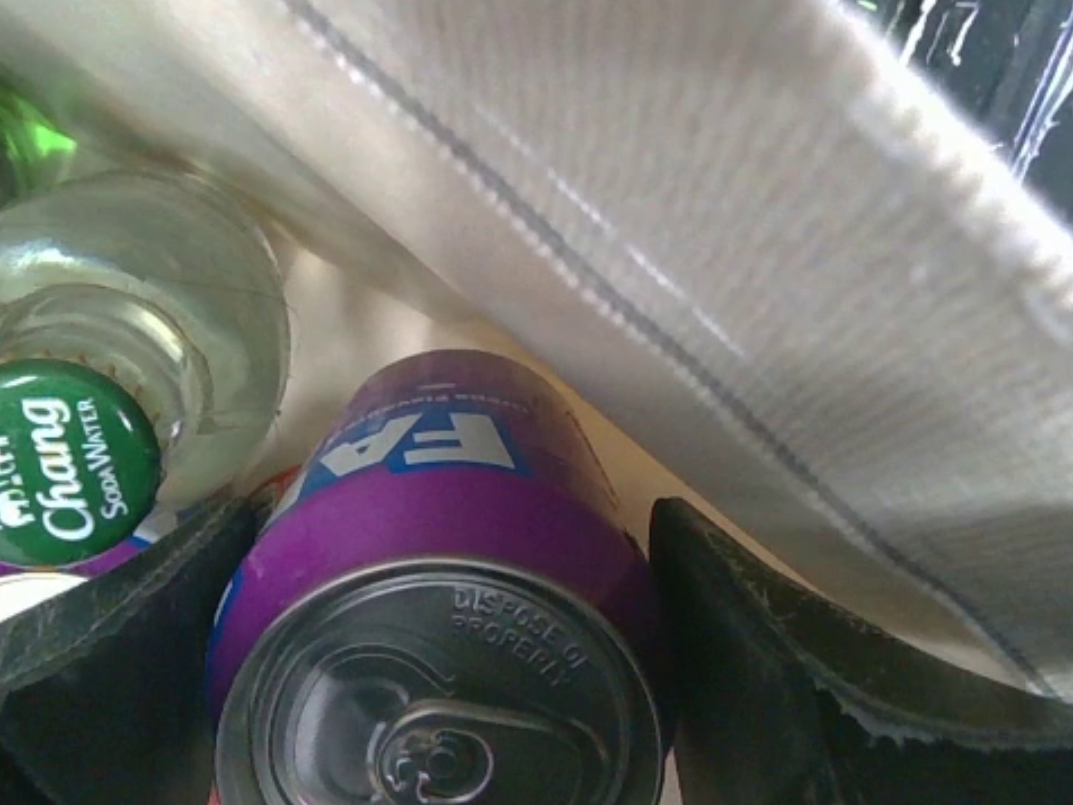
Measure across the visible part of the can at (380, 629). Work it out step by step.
Actual span ≈ 5.3 cm
Endpoints: (216, 633), (660, 624)
Span in the image = √((660 - 216)² + (633 - 624)²) = 444 px
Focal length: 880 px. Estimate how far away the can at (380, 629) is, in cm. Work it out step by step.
Depth = focal length · actual span / span in the image = 880 · 5.3 / 444 = 10.5 cm
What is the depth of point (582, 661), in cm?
9.7
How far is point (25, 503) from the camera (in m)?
0.102
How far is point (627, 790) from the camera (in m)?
0.098
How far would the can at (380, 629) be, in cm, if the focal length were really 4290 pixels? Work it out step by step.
Depth = focal length · actual span / span in the image = 4290 · 5.3 / 444 = 51.2 cm
